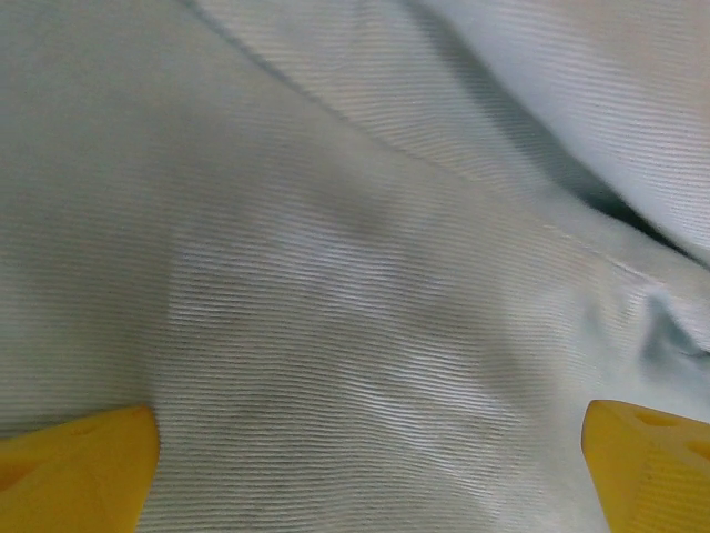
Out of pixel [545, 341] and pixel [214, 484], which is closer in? pixel [214, 484]
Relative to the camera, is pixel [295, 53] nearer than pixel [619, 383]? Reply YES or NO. YES
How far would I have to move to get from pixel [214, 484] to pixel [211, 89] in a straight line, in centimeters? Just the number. 9
